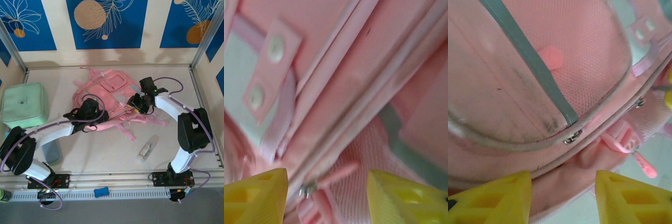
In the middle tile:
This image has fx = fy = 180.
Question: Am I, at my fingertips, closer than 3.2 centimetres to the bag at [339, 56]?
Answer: No

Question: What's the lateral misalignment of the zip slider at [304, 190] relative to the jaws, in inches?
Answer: 0.6 inches to the left, approximately.

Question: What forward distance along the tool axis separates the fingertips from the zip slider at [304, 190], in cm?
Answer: The zip slider at [304, 190] is 1.9 centimetres ahead.

